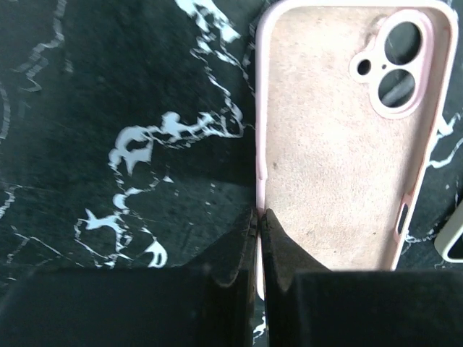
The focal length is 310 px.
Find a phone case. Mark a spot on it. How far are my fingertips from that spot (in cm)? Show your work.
Where the fingertips would meet: at (258, 213), depth ≈ 14.9 cm
Phone case: at (344, 148), depth ≈ 14.8 cm
Forward = object depth - fingertip depth = 14.8 - 14.9 = -0.1 cm
Right of the fingertips ≈ 4.1 cm
Down from the fingertips ≈ -3.1 cm
Straight-line distance = sqrt(forward^2 + right^2 + down^2) = sqrt((-0.1)^2 + 4.1^2 + (-3.1)^2) = 5.1 cm
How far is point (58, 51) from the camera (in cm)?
11.4
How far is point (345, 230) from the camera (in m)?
0.177
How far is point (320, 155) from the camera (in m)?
0.148
